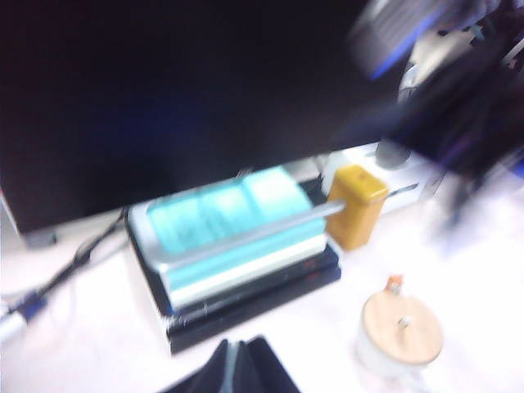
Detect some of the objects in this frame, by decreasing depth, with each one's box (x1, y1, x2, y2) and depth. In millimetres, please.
- yellow box: [327, 165, 389, 251]; 594 mm
- teal box: [147, 167, 325, 290]; 555 mm
- black book: [167, 265, 341, 354]; 496 mm
- black monitor: [0, 0, 402, 233]; 351 mm

